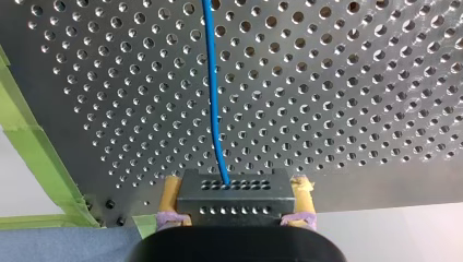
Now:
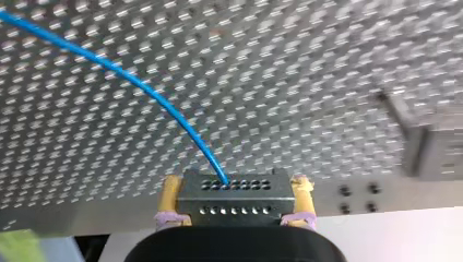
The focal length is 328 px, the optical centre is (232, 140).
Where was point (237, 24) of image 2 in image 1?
out of view
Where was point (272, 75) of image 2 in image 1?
out of view
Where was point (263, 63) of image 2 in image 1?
out of view
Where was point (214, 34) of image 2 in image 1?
out of view
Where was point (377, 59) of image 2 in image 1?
out of view
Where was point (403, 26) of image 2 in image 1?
out of view
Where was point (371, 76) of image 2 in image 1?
out of view
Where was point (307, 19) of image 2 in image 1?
out of view
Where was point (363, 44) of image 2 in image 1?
out of view
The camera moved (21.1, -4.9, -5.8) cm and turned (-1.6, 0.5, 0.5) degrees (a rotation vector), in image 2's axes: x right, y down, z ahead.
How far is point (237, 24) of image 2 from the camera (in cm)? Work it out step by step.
Same point in image 1: out of view, so can't triangulate
Depth by eye ~ 25.7 cm
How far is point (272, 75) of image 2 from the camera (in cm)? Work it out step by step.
Same point in image 1: out of view, so can't triangulate
Depth by eye ~ 27.9 cm
